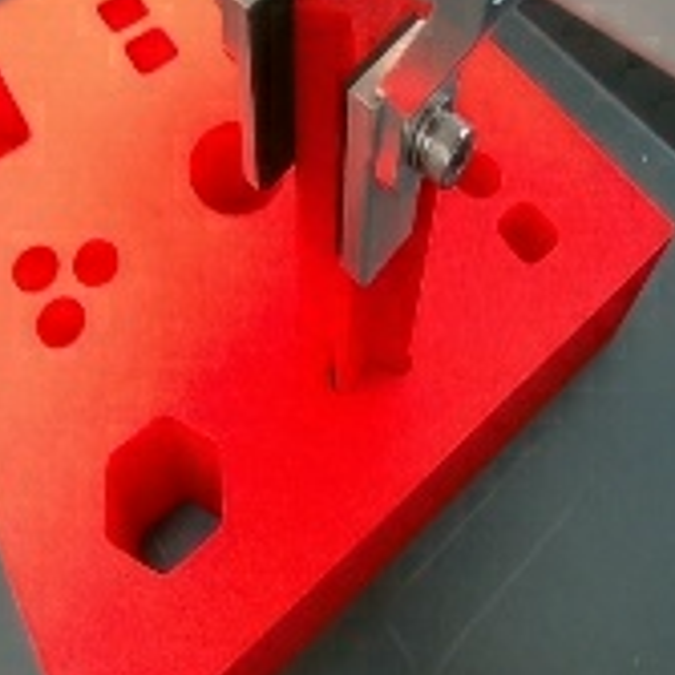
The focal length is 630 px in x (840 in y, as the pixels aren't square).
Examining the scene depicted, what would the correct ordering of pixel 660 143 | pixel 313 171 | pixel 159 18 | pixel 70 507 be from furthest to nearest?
pixel 660 143
pixel 159 18
pixel 70 507
pixel 313 171

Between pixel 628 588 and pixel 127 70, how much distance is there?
236mm

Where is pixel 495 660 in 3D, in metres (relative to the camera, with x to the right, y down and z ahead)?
(0.052, 0.080, 0.213)

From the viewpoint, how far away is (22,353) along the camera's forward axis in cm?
18.9

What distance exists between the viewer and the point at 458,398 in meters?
0.196

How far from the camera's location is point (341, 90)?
0.425 ft

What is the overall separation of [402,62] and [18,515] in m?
0.136

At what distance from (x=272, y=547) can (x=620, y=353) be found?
0.554 ft

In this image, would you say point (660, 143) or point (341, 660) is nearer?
point (341, 660)

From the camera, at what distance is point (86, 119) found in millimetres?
233

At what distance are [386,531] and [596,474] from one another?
0.100 m

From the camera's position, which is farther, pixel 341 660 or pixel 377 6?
pixel 341 660

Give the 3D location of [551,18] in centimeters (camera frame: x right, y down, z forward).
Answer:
(11.5, -12.9, 34.6)

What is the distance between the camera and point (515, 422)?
230 millimetres

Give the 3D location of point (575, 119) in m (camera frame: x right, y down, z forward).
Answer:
(0.119, -0.083, 0.324)

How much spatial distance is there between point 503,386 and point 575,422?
0.227 ft

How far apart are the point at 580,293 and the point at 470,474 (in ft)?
0.196

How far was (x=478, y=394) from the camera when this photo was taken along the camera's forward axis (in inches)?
7.75

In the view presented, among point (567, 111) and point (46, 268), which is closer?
point (46, 268)

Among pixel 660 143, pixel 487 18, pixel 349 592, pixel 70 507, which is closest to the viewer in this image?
pixel 487 18

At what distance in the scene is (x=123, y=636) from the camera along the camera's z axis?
15.8cm

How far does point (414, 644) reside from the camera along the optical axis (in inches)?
8.36

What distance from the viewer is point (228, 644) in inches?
6.30
